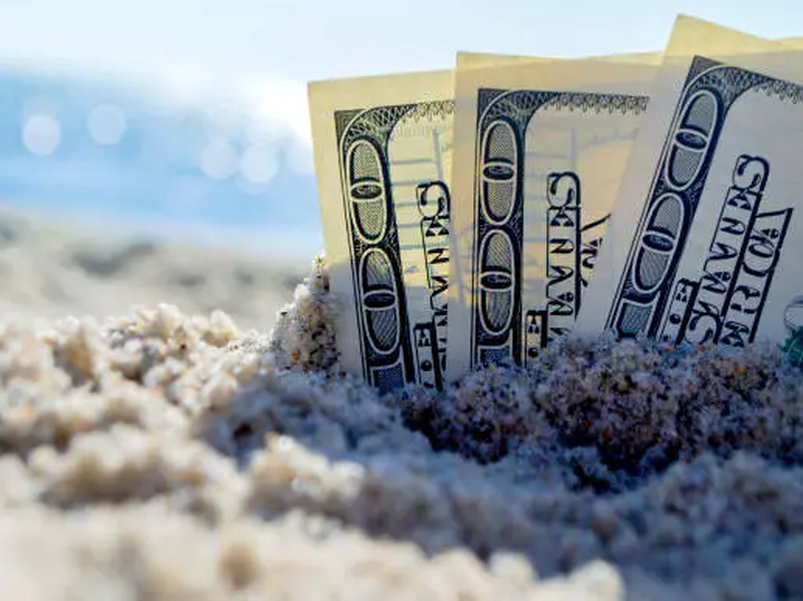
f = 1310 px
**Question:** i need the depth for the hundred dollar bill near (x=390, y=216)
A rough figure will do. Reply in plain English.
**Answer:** Around 18 cm.

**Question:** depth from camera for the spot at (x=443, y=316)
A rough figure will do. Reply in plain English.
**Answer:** Maybe 18 cm.

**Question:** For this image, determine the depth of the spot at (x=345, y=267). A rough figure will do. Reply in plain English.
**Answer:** I'd estimate 18 cm.

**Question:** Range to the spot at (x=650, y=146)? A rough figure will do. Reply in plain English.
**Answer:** I'd estimate 18 cm.

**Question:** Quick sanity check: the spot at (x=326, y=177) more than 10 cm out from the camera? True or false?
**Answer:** true

